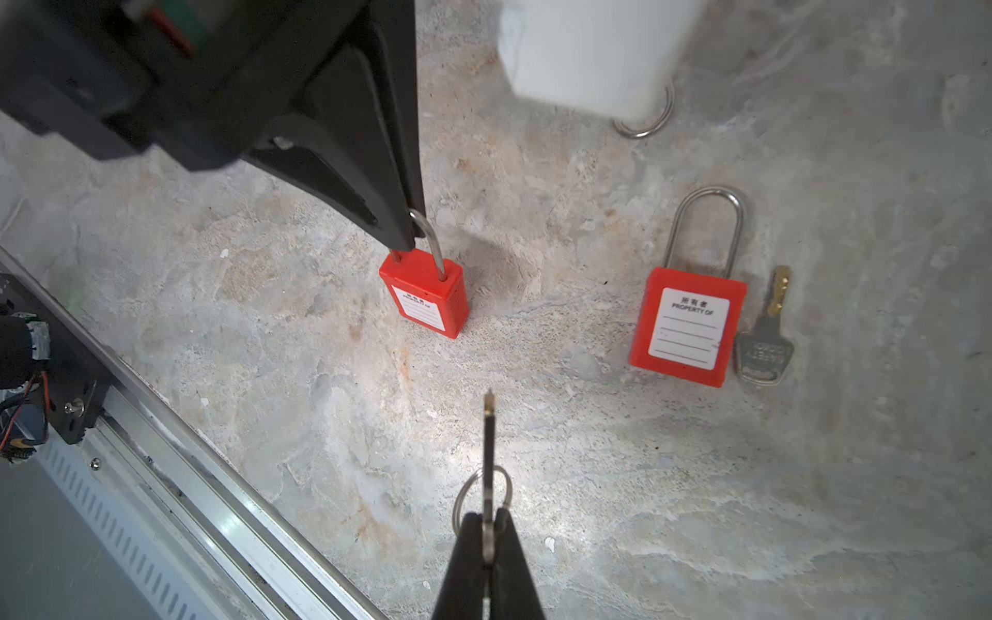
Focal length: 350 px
### Express the location of the red padlock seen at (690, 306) relative to the camera as a 3D vector in mm, with the axes being x forward, y left, z up.
(159, -97, 12)

### how far is the silver key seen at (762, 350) from the camera along each axis (x forward, y left, z up)? give three numbers in mm.
(165, -135, -7)

